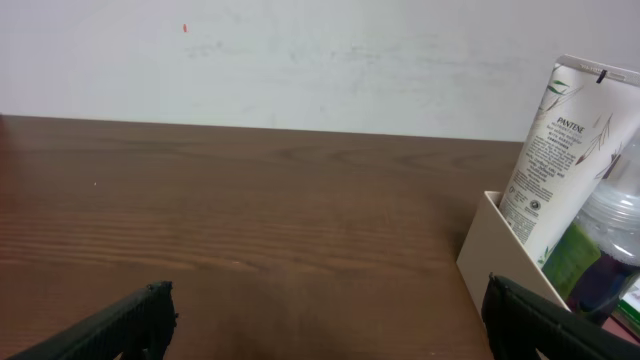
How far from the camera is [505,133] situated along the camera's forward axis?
63.3 cm

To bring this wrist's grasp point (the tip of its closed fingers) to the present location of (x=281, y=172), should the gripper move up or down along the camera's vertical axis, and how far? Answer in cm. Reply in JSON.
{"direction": "up", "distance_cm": 4.6}

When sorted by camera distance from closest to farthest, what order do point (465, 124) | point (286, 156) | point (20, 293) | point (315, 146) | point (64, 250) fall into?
point (20, 293), point (64, 250), point (286, 156), point (315, 146), point (465, 124)

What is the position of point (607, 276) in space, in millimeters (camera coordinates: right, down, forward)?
(212, 71, 239)

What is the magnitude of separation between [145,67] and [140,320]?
587 mm

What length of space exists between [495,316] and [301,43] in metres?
0.53

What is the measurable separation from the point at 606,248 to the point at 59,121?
77.9cm

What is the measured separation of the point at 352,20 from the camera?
52.3cm

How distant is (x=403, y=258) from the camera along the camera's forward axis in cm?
34.5

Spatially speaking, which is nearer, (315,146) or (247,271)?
(247,271)

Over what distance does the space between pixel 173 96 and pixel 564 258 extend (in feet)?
1.98

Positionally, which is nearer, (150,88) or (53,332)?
(53,332)

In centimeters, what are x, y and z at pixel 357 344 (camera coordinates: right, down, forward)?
(2.8, 13.1, 25.9)

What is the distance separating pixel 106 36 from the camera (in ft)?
1.73

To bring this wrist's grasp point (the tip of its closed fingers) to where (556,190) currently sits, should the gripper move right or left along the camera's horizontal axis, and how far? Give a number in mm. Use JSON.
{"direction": "right", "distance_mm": 172}

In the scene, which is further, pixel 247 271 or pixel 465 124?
pixel 465 124

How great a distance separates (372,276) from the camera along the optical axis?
32.1 centimetres

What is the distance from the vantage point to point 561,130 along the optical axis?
23.3 centimetres

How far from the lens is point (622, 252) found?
0.749ft

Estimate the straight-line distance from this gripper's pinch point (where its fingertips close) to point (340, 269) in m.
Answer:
0.24

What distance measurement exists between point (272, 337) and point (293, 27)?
18.15 inches

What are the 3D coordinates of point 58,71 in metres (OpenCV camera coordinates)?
(-0.455, -0.188, 0.552)

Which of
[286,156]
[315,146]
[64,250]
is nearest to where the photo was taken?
[64,250]

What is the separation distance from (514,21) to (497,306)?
595 millimetres

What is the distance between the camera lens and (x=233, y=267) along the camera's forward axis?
319mm

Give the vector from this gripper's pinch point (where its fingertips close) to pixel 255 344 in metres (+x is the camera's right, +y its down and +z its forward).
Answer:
(-0.052, 0.094, 0.157)

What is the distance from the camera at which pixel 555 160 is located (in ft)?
0.77
